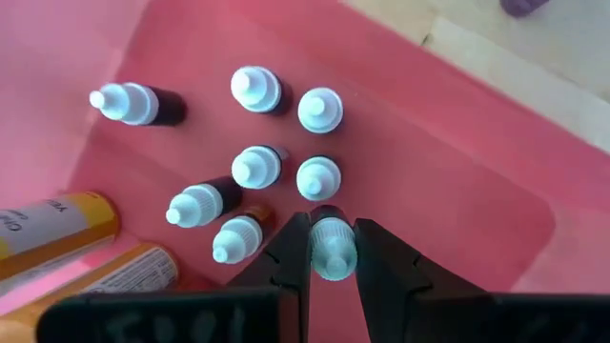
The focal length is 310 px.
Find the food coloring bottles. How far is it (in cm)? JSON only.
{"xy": [257, 167], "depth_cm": 11.6}
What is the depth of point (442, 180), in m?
0.150
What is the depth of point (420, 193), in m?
0.152
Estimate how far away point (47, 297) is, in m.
0.114
